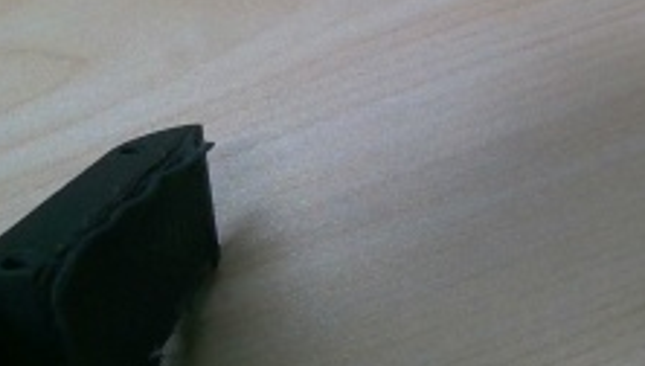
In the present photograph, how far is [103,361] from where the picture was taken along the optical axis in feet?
0.239

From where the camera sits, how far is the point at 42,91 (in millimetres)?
127

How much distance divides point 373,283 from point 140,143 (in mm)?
40

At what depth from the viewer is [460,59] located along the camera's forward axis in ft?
0.376

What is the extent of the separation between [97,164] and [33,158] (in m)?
0.042

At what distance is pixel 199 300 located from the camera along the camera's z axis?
0.349 feet

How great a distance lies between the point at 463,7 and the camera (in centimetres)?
11.9

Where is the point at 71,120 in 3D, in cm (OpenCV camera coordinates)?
(-4.4, -1.2, 12.3)

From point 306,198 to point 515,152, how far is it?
0.037m

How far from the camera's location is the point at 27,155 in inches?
4.80

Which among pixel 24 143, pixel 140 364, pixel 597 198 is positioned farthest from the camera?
pixel 24 143

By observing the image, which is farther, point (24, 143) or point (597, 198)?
point (24, 143)

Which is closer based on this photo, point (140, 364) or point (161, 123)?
point (140, 364)

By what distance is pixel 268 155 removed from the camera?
11.4 cm

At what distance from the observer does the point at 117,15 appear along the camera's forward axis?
0.131m

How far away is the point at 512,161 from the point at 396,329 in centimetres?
3.4

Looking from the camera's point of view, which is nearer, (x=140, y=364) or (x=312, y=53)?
(x=140, y=364)

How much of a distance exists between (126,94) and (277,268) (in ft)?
0.148

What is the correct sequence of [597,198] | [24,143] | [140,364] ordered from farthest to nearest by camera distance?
[24,143]
[597,198]
[140,364]

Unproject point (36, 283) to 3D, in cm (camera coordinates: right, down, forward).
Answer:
(-2.6, 0.9, 6.6)

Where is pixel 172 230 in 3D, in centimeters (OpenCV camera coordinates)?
(-1.8, 0.6, 8.5)

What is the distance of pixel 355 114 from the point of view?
0.374 ft
